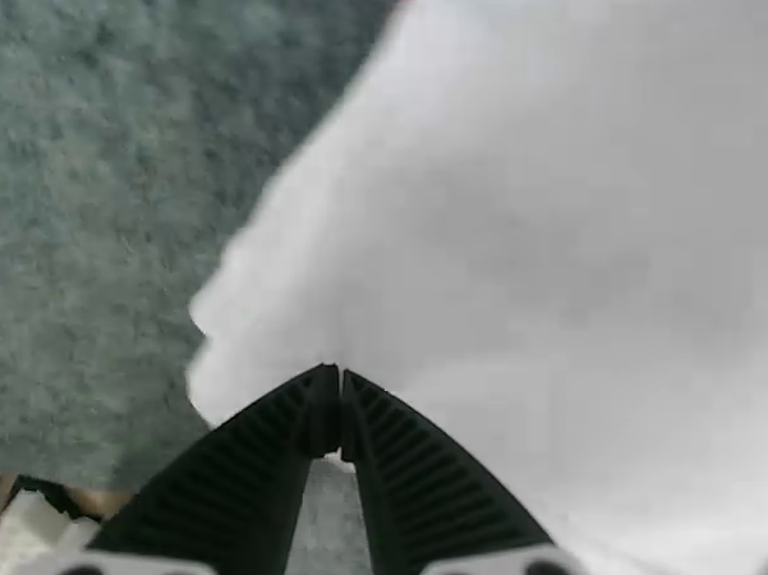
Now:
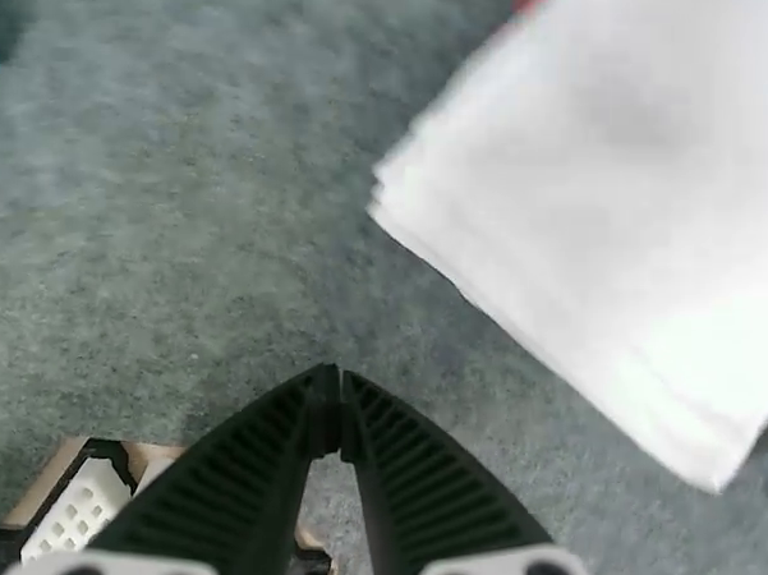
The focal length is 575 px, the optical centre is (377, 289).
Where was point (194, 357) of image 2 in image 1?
[93, 411]
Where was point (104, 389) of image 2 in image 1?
[18, 434]
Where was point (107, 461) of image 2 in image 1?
[38, 493]
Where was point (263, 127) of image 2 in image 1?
[104, 182]
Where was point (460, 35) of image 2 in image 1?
[320, 58]
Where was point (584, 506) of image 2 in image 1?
hidden
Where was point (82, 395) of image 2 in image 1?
[0, 439]
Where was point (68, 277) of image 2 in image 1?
out of view
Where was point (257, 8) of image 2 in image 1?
[63, 44]
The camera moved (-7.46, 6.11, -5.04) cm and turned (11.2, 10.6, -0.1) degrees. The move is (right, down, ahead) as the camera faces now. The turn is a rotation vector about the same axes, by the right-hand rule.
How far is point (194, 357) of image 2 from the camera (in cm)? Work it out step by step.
Same point in image 1: (93, 411)
Lens distortion: small
Corrected for the turn = (93, 411) rotated by (-11.2, -10.6, 0.1) degrees = (-82, 559)
Shift in x = -82 - 194 = -276 px
Pixels from centre = -82 - 377 = -459 px
Depth = (focal length * move right - pixels from centre * move ahead) / shift = (575 * (-7.46) - (-459) * (-5.04)) / (-276) = (-4289.5 - 2313.36) / (-276) = -6602.86 / (-276) = 23.9 cm
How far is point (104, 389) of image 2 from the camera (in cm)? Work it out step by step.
Same point in image 1: (18, 434)
Lens distortion: small
Corrected for the turn = (18, 434) rotated by (-11.2, -10.6, 0.1) degrees = (-192, 596)
Shift in x = -192 - 104 = -296 px
Pixels from centre = -192 - 377 = -569 px
Depth = (focal length * move right - pixels from centre * move ahead) / shift = (575 * (-7.46) - (-569) * (-5.04)) / (-296) = (-4289.5 - 2867.76) / (-296) = -7157.26 / (-296) = 24.2 cm
